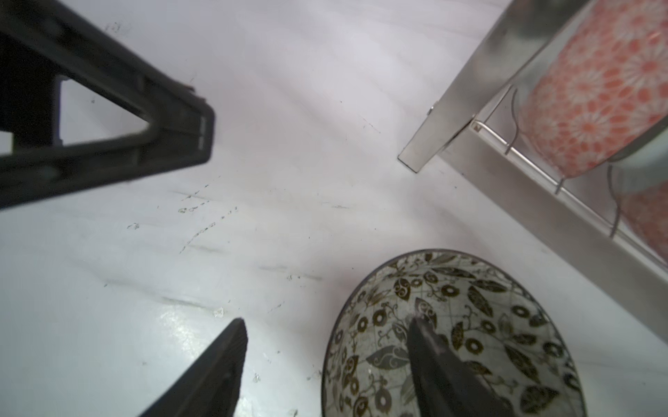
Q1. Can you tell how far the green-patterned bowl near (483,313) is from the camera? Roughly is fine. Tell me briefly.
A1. Depth: 14 centimeters.

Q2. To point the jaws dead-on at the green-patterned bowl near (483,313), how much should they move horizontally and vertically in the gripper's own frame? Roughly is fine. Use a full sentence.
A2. The gripper should go 9 centimeters to the right and 3 centimeters down.

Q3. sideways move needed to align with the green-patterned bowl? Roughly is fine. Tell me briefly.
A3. For the green-patterned bowl: 9 centimeters to the right.

